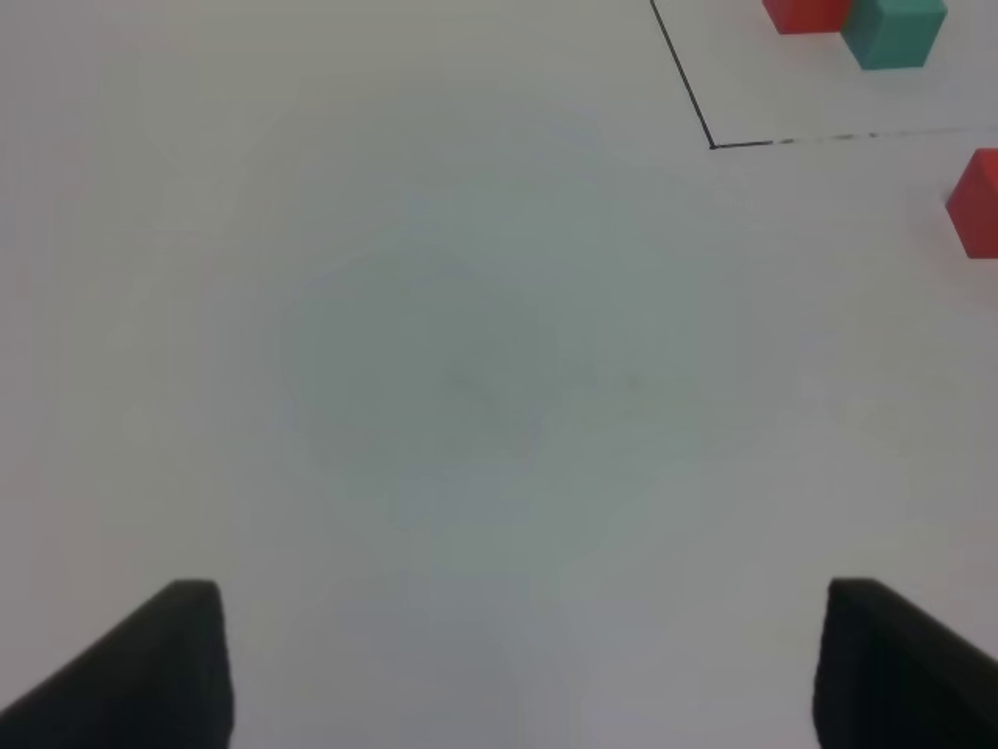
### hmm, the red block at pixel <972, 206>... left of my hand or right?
right

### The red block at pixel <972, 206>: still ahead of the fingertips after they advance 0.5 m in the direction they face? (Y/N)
N

